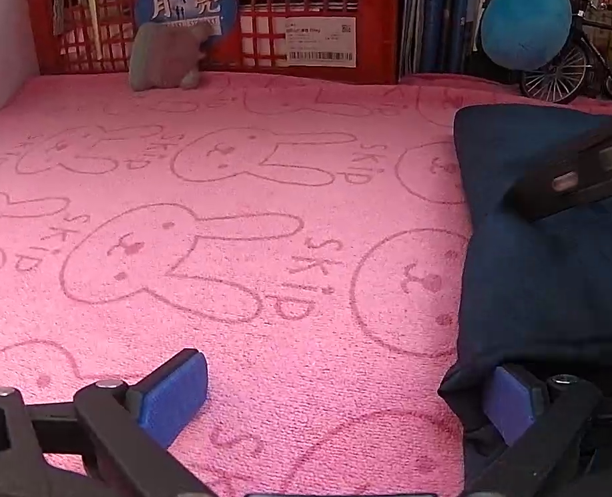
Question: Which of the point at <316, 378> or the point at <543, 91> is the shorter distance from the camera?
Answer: the point at <316, 378>

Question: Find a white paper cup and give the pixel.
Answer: I can't spot any white paper cup.

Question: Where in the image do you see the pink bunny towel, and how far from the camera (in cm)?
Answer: <183, 235>, 23 cm

